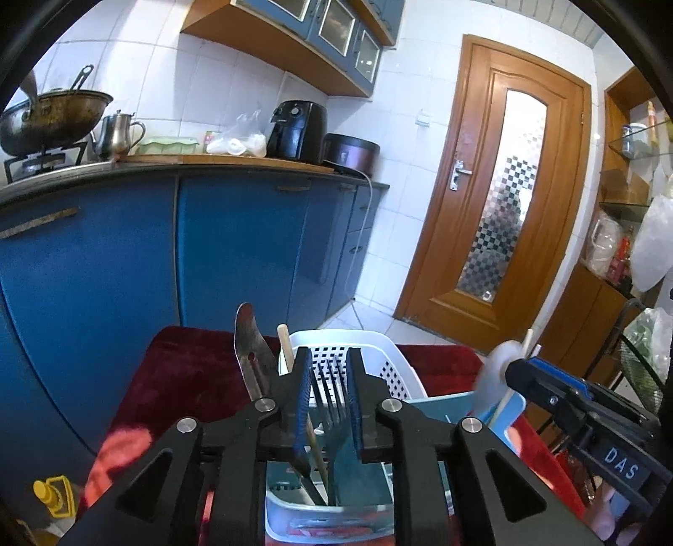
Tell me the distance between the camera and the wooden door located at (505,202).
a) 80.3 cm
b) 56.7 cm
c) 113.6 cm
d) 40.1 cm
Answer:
c
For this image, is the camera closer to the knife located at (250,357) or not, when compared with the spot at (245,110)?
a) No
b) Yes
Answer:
b
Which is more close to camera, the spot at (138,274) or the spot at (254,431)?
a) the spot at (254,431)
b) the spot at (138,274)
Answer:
a
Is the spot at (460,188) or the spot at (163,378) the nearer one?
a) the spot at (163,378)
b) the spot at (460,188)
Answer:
a
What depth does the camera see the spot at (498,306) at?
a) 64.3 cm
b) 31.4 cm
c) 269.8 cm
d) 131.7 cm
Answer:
d
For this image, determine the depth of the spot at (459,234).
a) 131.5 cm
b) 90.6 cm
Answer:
a
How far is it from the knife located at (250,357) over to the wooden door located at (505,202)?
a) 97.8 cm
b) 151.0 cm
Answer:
b
